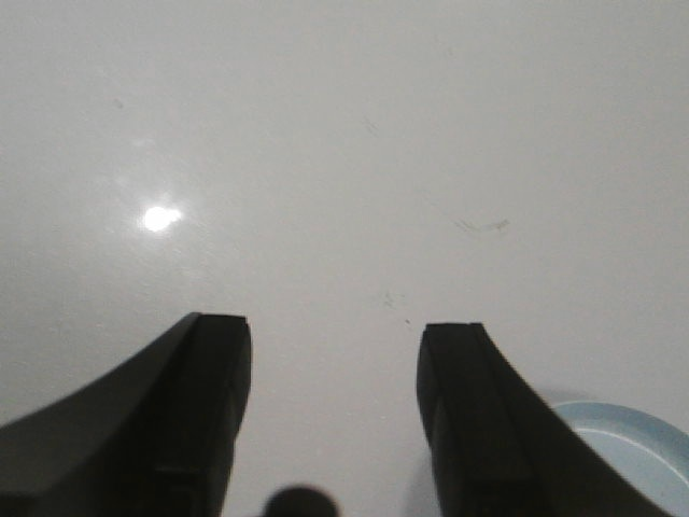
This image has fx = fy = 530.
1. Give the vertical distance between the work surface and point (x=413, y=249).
0.000 m
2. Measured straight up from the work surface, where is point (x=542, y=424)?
0.230 m
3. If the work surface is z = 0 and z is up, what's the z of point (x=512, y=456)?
0.235 m
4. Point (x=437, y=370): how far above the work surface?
0.217 m
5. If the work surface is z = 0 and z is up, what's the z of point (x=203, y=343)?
0.208 m
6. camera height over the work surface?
0.315 m
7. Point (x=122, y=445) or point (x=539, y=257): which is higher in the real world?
point (x=122, y=445)
